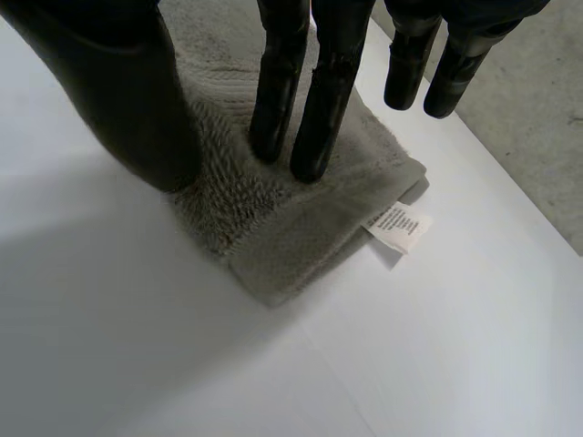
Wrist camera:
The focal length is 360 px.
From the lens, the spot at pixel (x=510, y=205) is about 447 mm away.
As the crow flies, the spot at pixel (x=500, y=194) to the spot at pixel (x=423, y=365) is 348 mm.
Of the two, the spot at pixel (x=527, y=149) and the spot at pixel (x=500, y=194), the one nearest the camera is the spot at pixel (x=500, y=194).
